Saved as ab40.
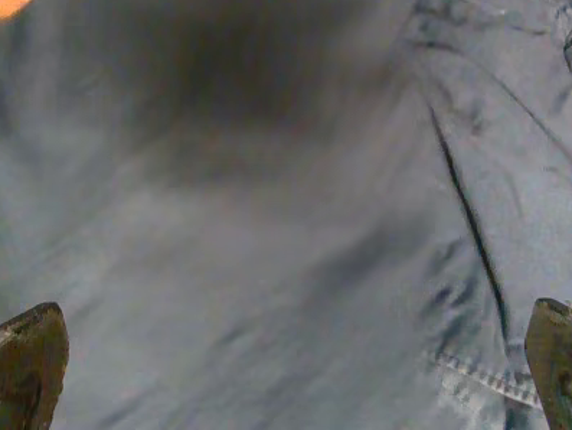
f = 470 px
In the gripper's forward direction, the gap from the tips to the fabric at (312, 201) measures 18.1 centimetres.
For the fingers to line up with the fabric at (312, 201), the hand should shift 1.1 centimetres to the right.
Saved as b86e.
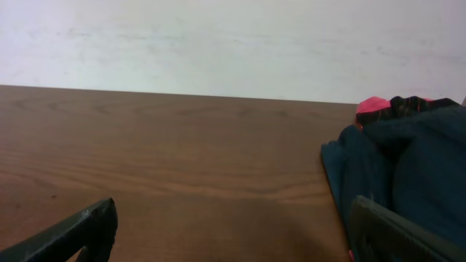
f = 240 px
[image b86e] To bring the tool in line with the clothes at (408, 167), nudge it right.
